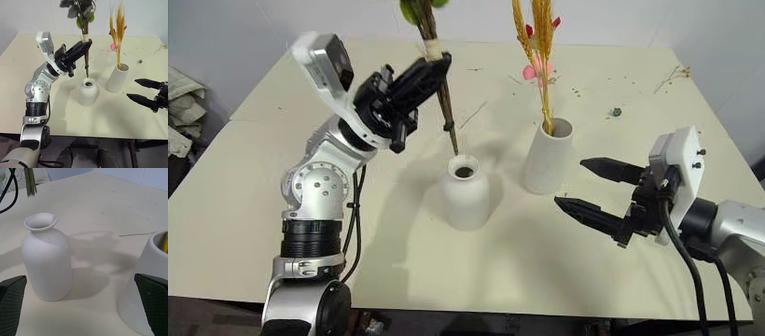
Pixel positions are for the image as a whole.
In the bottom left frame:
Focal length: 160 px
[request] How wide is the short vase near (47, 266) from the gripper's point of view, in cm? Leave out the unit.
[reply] 7.2
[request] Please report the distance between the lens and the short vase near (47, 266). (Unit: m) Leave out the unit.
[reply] 0.234
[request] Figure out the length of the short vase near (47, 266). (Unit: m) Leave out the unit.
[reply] 0.152
